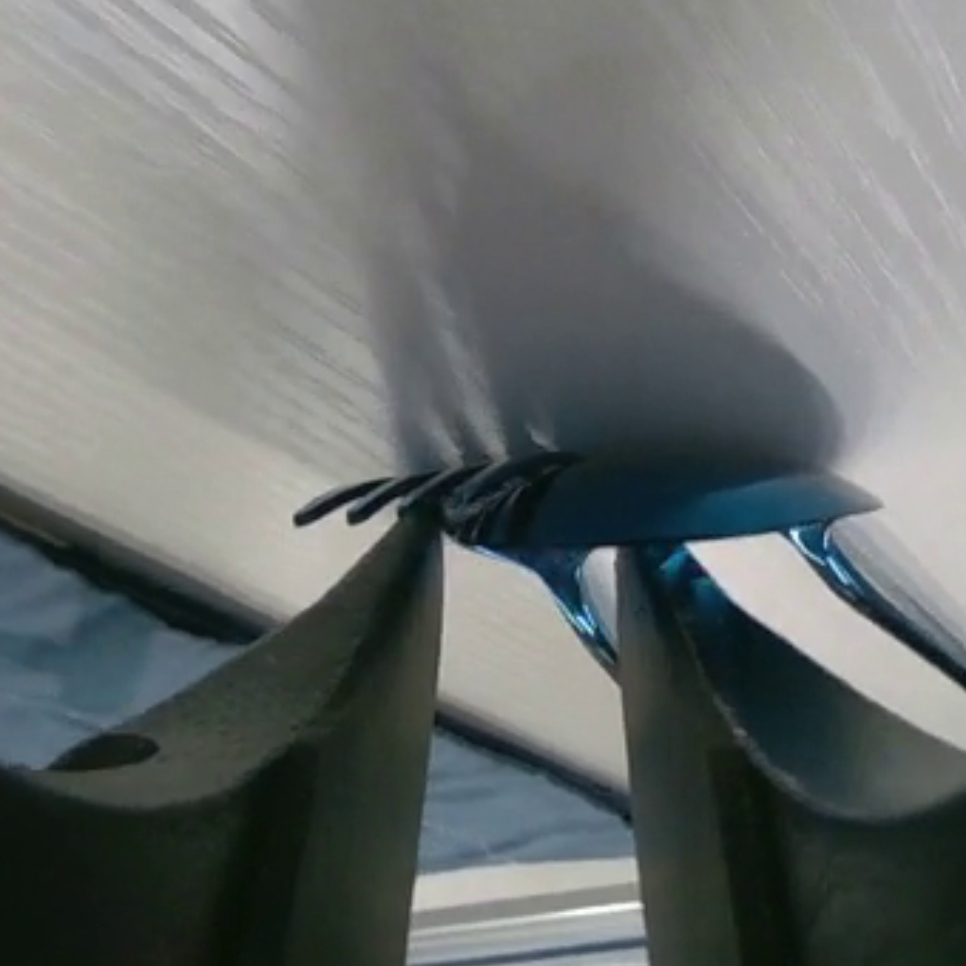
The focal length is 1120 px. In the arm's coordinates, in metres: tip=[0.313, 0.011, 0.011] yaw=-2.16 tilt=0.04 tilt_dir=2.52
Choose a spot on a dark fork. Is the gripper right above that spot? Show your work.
Dark fork: pixel (407, 501)
Going straight down, the gripper lands at: (526, 521)
Error right in the image ≈ -0.014 m
Error up in the image ≈ 0.011 m
Image right, in the arm's axes = (cos(yaw), sin(yaw)) = (cos(-2.16), sin(-2.16)) = (-0.556, -0.831)
Image up, in the arm's axes = (-sin(yaw), cos(yaw)) = (0.831, -0.556)
Move = error right × image right + error up × image up = -0.014 × (-0.556, -0.831) + 0.011 × (0.831, -0.556) = (0.017, 0.006) m
New position = tip + move = (0.313, 0.011) + (0.017, 0.006) = (0.330, 0.017) m
Distance to move = √(0.017² + 0.006²) = 0.018 m
Lined up (within 0.02 m)? 0.018 < 0.02, so yes
